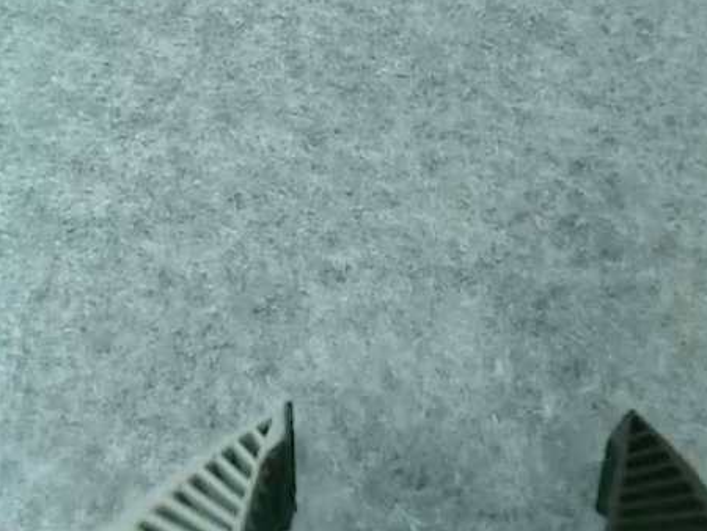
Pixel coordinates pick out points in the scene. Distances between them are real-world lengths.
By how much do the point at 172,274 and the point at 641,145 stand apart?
0.152m

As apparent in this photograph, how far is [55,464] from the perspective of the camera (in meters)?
0.178

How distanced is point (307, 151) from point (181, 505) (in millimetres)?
135

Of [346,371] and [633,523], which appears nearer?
[633,523]

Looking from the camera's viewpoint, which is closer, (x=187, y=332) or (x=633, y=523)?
(x=633, y=523)

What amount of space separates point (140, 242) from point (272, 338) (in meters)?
0.046

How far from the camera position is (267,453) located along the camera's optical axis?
110 mm

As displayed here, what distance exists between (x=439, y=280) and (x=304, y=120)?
6.4 centimetres

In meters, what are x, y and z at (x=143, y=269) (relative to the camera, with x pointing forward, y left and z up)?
(0.199, 0.058, -0.001)

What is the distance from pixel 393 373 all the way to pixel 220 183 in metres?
0.075

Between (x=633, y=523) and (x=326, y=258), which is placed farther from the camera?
(x=326, y=258)

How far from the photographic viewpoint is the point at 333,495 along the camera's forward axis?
177 mm

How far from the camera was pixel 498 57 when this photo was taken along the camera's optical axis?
236mm

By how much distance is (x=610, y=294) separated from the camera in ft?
0.693

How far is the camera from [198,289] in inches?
7.79

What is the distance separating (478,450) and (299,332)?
58 mm

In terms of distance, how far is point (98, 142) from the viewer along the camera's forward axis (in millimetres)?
211

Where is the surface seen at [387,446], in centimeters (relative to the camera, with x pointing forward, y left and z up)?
(18.7, -0.9, -4.8)

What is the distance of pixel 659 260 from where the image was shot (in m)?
0.217

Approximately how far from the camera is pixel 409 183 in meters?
0.216

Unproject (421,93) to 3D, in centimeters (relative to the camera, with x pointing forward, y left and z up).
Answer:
(22.6, -2.1, 5.4)
